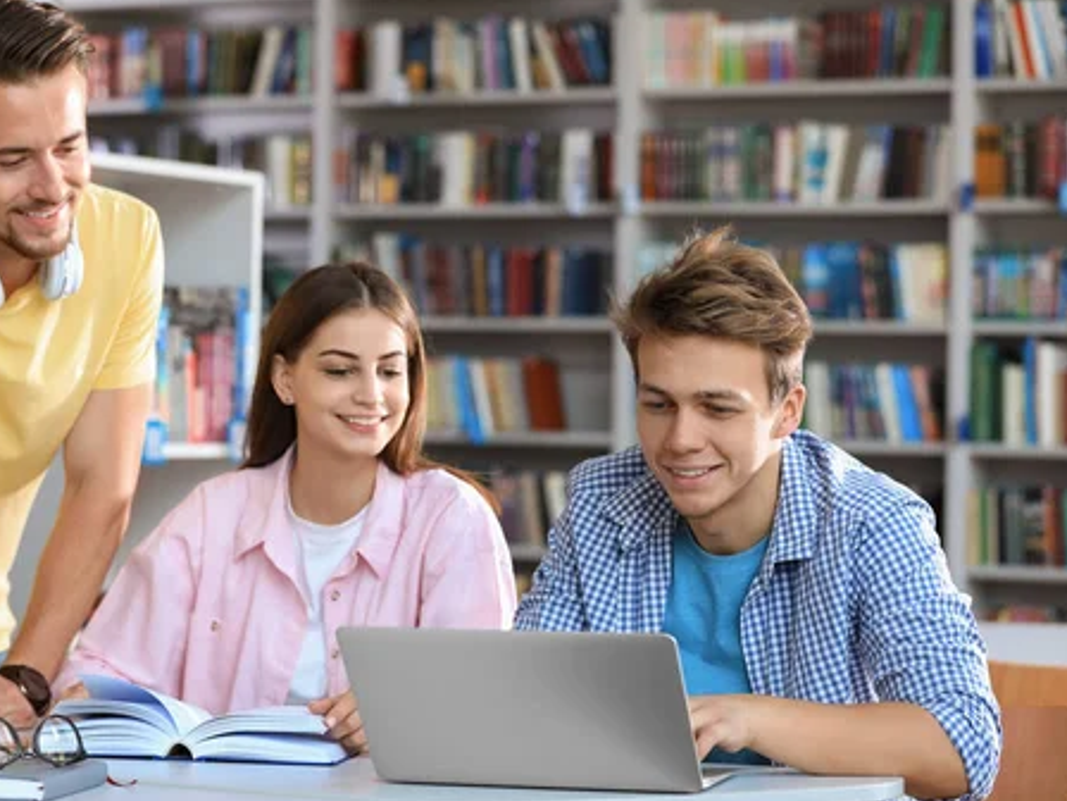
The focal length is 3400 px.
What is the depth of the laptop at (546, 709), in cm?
308.8
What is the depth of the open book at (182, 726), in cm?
335.1
